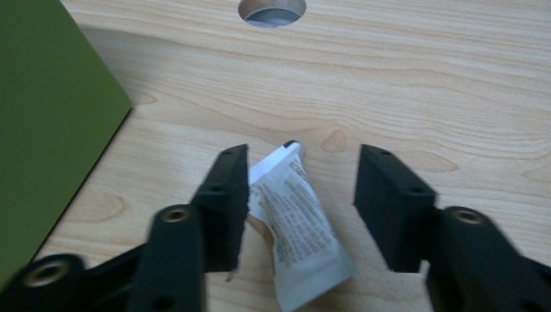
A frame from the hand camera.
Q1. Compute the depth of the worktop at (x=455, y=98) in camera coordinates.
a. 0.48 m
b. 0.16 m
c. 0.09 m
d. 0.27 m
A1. b.

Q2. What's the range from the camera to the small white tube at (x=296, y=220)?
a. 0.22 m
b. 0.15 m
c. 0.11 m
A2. c.

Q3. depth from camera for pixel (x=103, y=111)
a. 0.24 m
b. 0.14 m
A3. b.

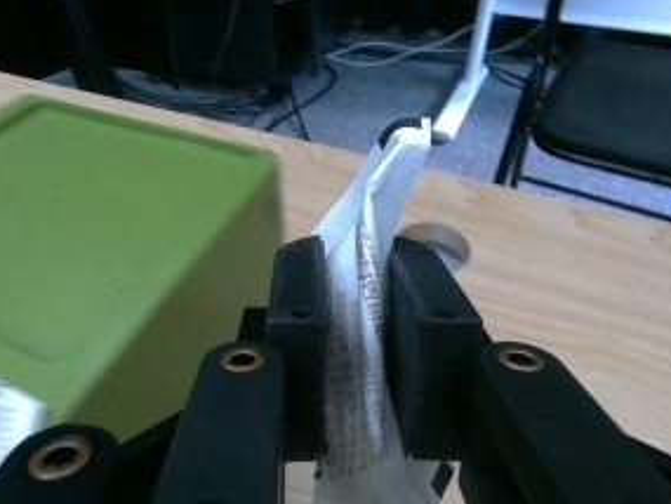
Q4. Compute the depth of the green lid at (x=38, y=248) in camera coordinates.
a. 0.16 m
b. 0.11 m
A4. a.

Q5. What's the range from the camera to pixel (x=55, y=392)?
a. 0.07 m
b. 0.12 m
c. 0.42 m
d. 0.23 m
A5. b.

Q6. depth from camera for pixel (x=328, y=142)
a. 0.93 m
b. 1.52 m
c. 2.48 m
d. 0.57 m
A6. b.

